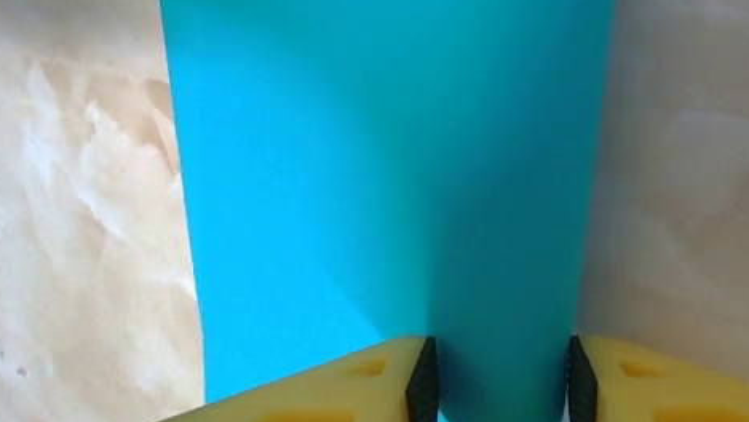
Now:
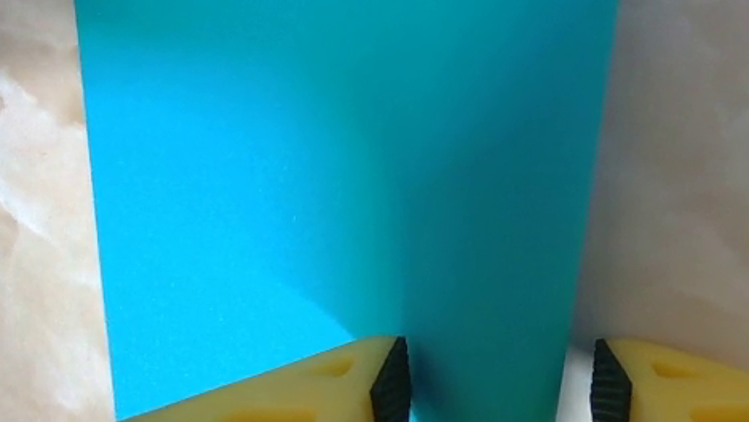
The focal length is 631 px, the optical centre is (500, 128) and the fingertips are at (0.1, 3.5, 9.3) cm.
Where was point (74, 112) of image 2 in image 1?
[146, 134]
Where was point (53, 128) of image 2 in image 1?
[130, 148]
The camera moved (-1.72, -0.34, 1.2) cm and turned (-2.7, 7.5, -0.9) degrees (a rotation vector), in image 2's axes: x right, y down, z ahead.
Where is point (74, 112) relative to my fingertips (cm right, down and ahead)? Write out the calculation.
Match in image 1: (146, 134)
Lens distortion: small
Corrected for the turn = (146, 134) rotated by (2.7, -7.5, 0.9) degrees = (28, 97)
Disparity in x = 28 - 74 = -46 px
Pixels from centre = 28 - 500 = -472 px
Depth = (focal length * move right - pixels from centre * move ahead) / disparity = (631 * (-1.72) - (-472) * 1.2) / (-46) = (-1085.32 - (-566.4)) / (-46) = -518.92 / (-46) = 11.3 cm
Right of the camera = (x - centre x) * depth / focal length = (74 - 500) * 11.3 / 631 = -7.6 cm
Down from the camera = (y - centre y) * depth / focal length = (112 - 128) * 11.3 / 631 = -0.3 cm
From the fingertips = (right, down, depth) - fingertips = (-7.6, -0.3, 11.3) - (0.1, 3.5, 9.3) = (-7.7, -3.8, 2.0) cm
Would closing now pinch that exact spot? no
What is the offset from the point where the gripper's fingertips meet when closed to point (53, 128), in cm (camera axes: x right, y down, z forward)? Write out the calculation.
Match in image 1: (130, 148)
Lens distortion: small
Corrected for the turn = (130, 148) rotated by (2.7, -7.5, 0.9) degrees = (9, 112)
Disparity in x = 9 - 53 = -44 px
Pixels from centre = 9 - 500 = -491 px
Depth = (focal length * move right - pixels from centre * move ahead) / disparity = (631 * (-1.72) - (-491) * 1.2) / (-44) = (-1085.32 - (-589.2)) / (-44) = -496.12 / (-44) = 11.3 cm
Right of the camera = (x - centre x) * depth / focal length = (53 - 500) * 11.3 / 631 = -8.0 cm
Down from the camera = (y - centre y) * depth / focal length = (128 - 128) * 11.3 / 631 = 0.0 cm
From the fingertips = (right, down, depth) - fingertips = (-8.0, 0.0, 11.3) - (0.1, 3.5, 9.3) = (-8.1, -3.5, 2.0) cm
Would closing now pinch that exact spot? no
